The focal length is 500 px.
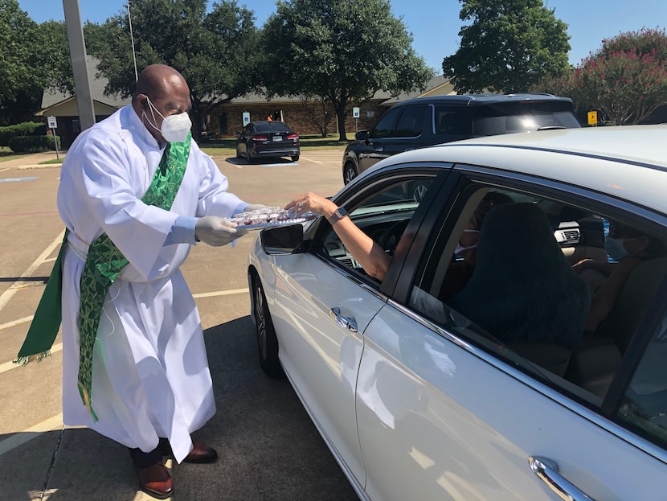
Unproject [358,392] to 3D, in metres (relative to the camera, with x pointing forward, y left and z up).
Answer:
(1.80, -0.09, -0.51)

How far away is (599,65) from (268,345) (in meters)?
27.6

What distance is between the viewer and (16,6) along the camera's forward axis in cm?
3478

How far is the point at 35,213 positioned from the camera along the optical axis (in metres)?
10.1

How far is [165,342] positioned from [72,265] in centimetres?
55

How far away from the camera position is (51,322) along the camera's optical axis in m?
2.37

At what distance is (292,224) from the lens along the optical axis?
2.28 m

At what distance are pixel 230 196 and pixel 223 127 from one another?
139 feet

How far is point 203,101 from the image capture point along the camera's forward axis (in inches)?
1513

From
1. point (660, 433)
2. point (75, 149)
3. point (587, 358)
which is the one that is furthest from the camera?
point (75, 149)

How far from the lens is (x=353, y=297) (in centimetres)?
201

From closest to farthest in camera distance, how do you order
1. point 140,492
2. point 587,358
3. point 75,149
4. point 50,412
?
point 587,358
point 75,149
point 140,492
point 50,412

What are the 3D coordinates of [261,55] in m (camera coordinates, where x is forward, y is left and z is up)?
(34.22, 4.93, 13.38)

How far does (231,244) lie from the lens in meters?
2.37

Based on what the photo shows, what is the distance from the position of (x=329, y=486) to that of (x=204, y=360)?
89 cm

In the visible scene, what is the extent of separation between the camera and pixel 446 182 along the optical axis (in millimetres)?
1713

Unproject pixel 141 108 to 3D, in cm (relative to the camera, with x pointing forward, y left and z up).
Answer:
(212, 82, 61)

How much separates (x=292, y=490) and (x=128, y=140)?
1.75m

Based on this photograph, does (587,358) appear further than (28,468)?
No

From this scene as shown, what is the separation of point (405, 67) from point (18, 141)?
996 inches

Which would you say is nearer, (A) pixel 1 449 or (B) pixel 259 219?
(B) pixel 259 219

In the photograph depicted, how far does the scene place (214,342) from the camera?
155 inches

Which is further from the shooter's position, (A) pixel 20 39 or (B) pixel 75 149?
(A) pixel 20 39
